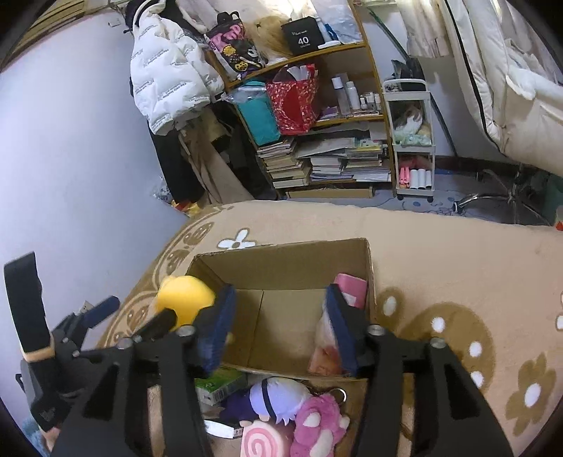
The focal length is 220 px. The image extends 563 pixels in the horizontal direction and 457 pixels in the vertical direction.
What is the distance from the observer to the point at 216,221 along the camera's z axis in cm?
58.8

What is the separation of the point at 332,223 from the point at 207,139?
92.4 centimetres

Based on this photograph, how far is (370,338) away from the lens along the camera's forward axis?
6.7 cm

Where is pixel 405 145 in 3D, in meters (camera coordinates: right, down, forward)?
(0.514, -0.365, 0.737)

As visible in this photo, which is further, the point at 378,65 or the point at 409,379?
the point at 378,65

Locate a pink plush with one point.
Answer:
[320,422]

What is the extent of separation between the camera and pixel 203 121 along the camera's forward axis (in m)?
0.995

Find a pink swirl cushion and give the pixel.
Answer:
(264, 443)

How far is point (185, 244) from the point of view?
1.923 ft

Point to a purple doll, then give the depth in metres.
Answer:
[274,394], 0.191 metres

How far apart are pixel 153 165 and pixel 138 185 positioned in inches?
6.29

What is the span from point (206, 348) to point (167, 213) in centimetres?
141.6

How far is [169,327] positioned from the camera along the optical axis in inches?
5.72

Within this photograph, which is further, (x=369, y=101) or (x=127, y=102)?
(x=127, y=102)

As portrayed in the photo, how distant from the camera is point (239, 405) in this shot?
0.190m

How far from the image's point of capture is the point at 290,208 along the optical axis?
0.511 metres

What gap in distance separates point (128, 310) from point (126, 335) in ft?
0.291

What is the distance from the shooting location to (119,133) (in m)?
0.919

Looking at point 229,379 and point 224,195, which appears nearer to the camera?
point 229,379

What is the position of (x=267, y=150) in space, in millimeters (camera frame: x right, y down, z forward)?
(-71, -422, 1057)

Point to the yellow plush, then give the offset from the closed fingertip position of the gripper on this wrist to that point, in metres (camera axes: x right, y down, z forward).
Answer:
(185, 295), offset (-0.110, 0.034, 0.093)
